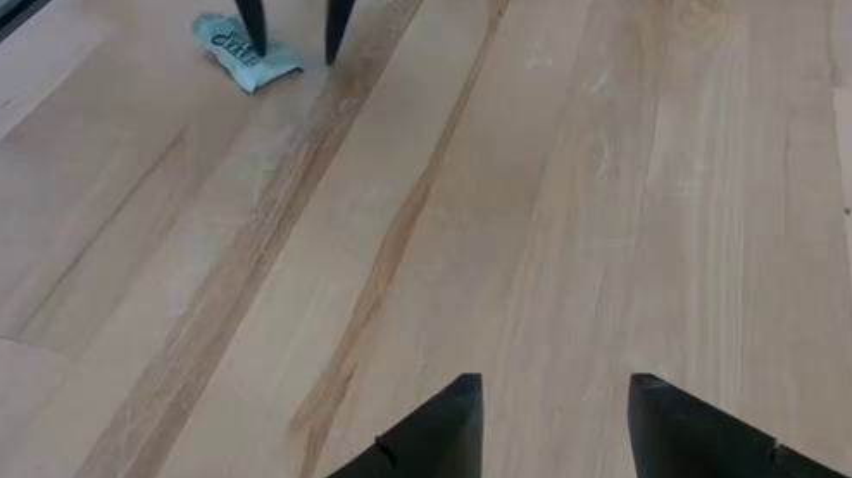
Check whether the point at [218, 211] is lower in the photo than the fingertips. No.
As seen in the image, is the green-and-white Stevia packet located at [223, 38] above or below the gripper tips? The green-and-white Stevia packet located at [223, 38] appears above the gripper tips in the image.
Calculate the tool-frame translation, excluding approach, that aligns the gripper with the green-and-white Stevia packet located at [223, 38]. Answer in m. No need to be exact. You'd move 0.15 m to the left and 0.08 m up.
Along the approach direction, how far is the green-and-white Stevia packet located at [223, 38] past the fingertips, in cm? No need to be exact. 21 cm forward.
